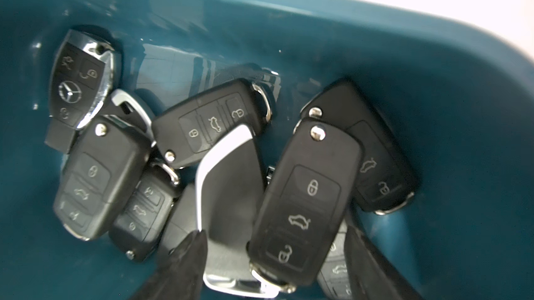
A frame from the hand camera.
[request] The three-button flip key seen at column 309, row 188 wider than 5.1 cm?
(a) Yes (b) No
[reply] (b)
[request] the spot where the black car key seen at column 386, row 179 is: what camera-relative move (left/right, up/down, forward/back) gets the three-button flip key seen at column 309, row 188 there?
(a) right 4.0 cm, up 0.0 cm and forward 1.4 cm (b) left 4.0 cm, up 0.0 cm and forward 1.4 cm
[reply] (a)
